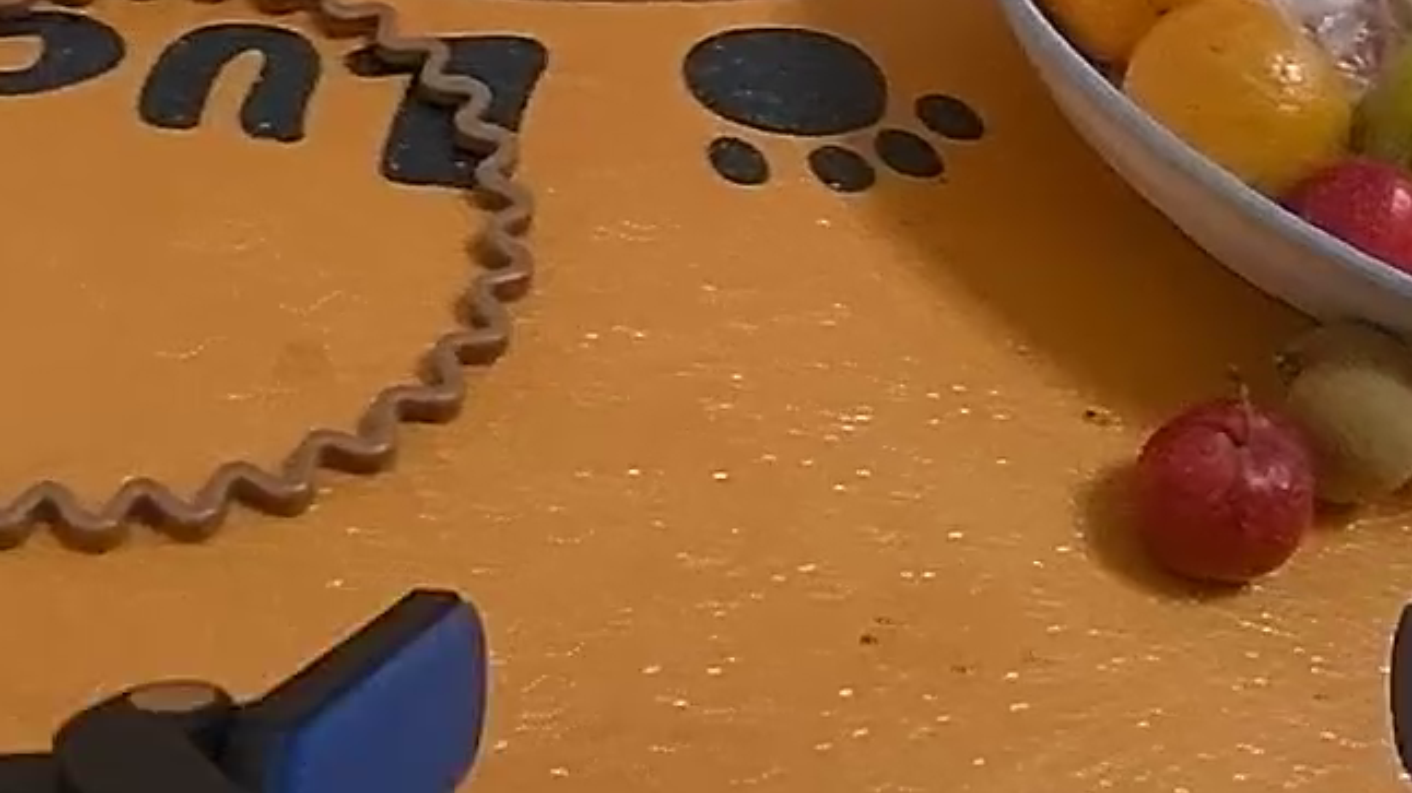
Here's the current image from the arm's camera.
From the camera, which is not to the right of the other, the brown wavy hairband or the red fruit at <1222, 481>? Answer: the brown wavy hairband
If the wrist camera rolled 180 degrees about its lens axis, on which side of the brown wavy hairband would the red fruit at <1222, 481> appear, right or left? Answer: left
Scanning the photo from top to bottom, which of the red fruit at <1222, 481> or the brown wavy hairband would you reach last? Answer: the red fruit
